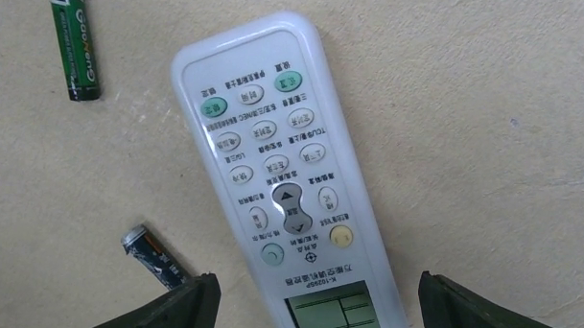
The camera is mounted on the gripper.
gripper nearer the white remote control at 289,194 vs the green battery at 71,33: the white remote control
